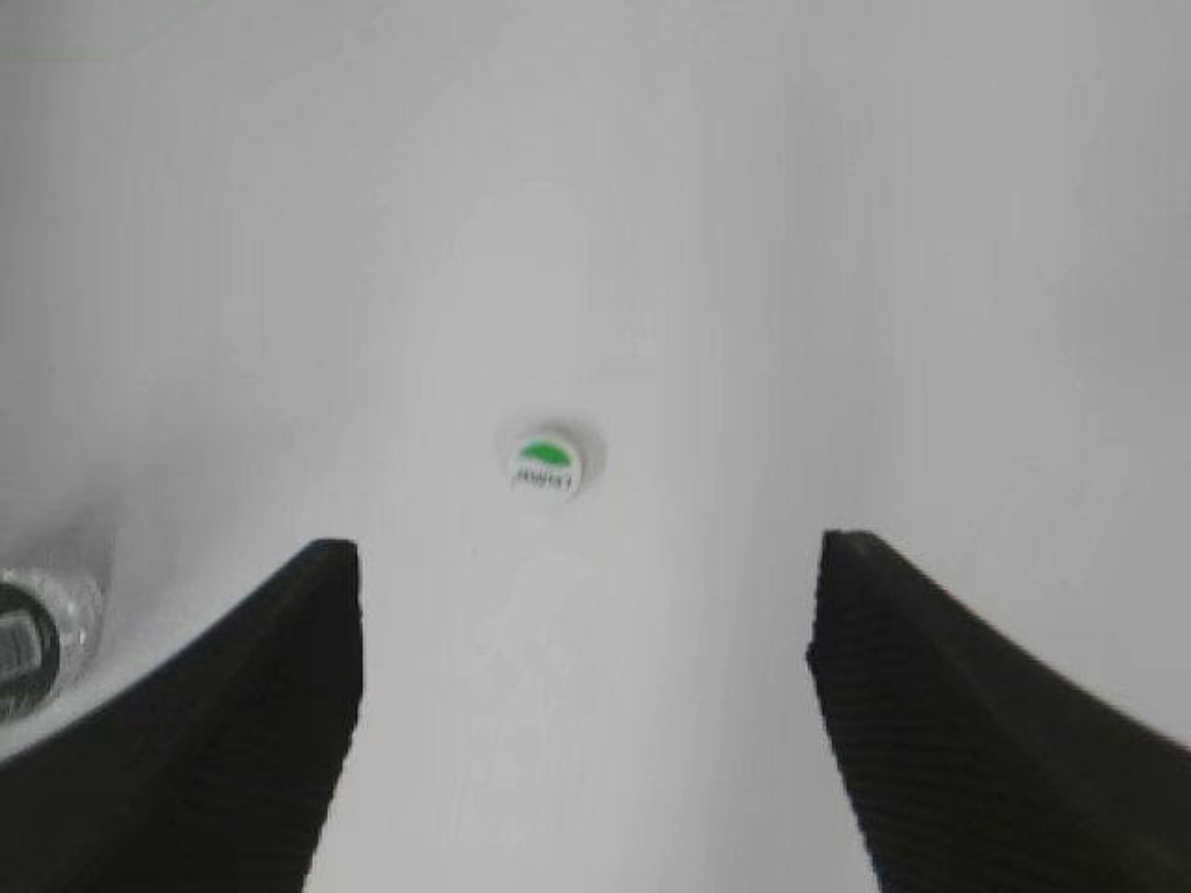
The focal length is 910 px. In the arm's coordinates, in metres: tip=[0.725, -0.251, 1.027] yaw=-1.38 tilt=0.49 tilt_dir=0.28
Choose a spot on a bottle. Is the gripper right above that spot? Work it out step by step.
Bottle: pixel (36, 631)
Spot straight below the gripper: (611, 513)
Offset right in the picture: about -0.216 m
Offset up in the picture: about -0.041 m
Picture right, in the arm's axes = (cos(yaw), sin(yaw)) = (cos(-1.38), sin(-1.38)) = (0.190, -0.982)
Picture up, in the arm's axes = (-sin(yaw), cos(yaw)) = (0.982, 0.190)
Move = offset right * picture right + offset up * picture up = -0.216 * (0.190, -0.982) + (-0.041) * (0.982, 0.190) = (-0.081, 0.204) m
Target = tip + move = (0.725, -0.251) + (-0.081, 0.204) = (0.644, -0.047) m
Distance to move = sqrt((-0.081)^2 + 0.204^2) = 0.219 m
Lined up (within 0.02 m)? 0.219 >= 0.02, so no
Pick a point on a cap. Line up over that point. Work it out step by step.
Cap: pixel (544, 460)
Spot straight below the gripper: (611, 513)
Offset right in the picture: about -0.026 m
Offset up in the picture: about 0.021 m
Picture right, in the arm's axes = (cos(yaw), sin(yaw)) = (cos(-1.38), sin(-1.38)) = (0.190, -0.982)
Picture up, in the arm's axes = (-sin(yaw), cos(yaw)) = (0.982, 0.190)
Move = offset right * picture right + offset up * picture up = -0.026 * (0.190, -0.982) + 0.021 * (0.982, 0.190) = (0.016, 0.030) m
Target = tip + move = (0.725, -0.251) + (0.016, 0.030) = (0.741, -0.221) m
Distance to move = sqrt(0.016^2 + 0.030^2) = 0.034 m
Lined up to begin with (within 0.02 m)? 0.034 >= 0.02, so no
